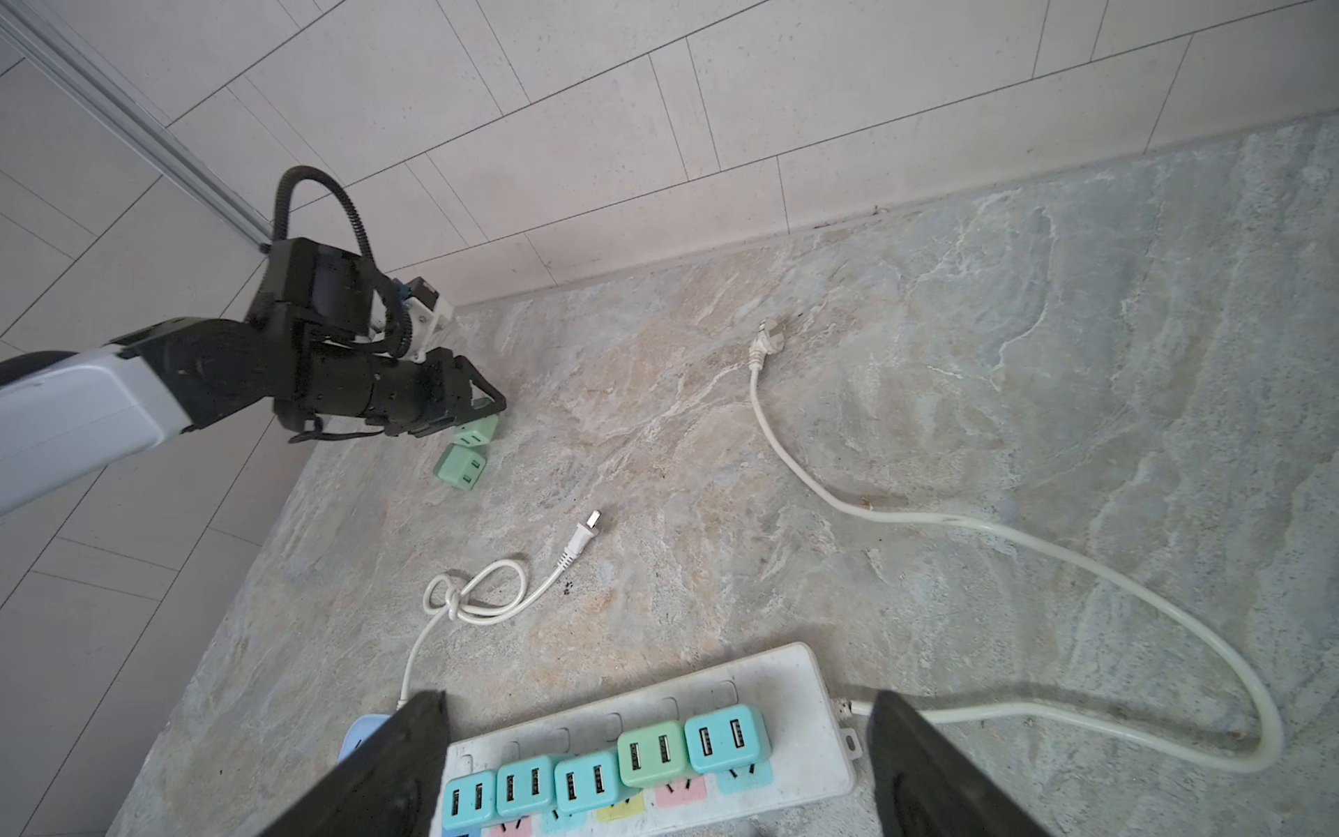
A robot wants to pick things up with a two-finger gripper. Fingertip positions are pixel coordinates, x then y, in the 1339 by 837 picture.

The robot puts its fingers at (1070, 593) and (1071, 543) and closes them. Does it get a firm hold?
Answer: Yes

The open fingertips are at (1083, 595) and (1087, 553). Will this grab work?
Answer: Yes

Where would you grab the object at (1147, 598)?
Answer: [[1077, 598], [1084, 546]]

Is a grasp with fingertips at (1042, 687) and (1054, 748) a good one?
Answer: Yes

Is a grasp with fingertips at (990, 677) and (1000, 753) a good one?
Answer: Yes

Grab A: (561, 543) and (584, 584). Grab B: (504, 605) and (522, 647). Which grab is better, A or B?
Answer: A

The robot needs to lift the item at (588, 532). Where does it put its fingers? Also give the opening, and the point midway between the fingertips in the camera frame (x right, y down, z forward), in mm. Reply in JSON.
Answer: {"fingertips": [[570, 529], [600, 570]], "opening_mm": 55, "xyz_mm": [-60, 91, 437]}

